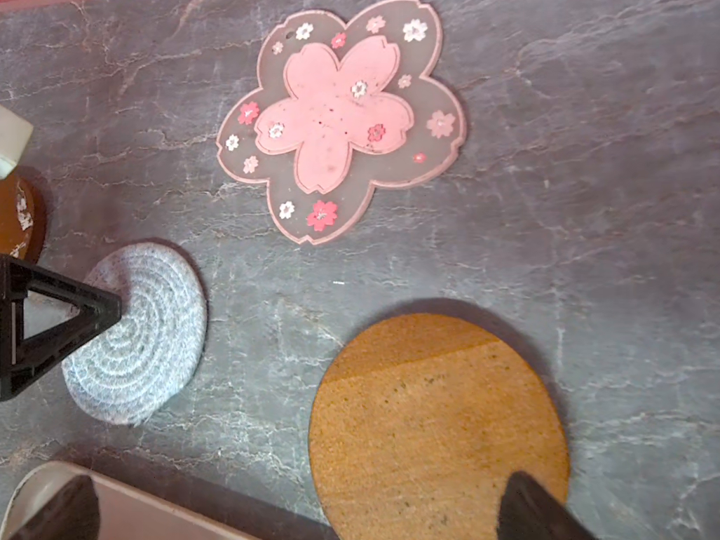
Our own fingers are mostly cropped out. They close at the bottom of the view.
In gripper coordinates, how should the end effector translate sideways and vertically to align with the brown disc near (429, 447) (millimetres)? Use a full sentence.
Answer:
The in-plane displacement from the gripper axis to the brown disc near (429, 447) amounts to 60 mm to the right and 81 mm down.
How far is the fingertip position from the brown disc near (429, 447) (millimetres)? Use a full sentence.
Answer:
The brown disc near (429, 447) lies roughly 132 mm from the fingertips.
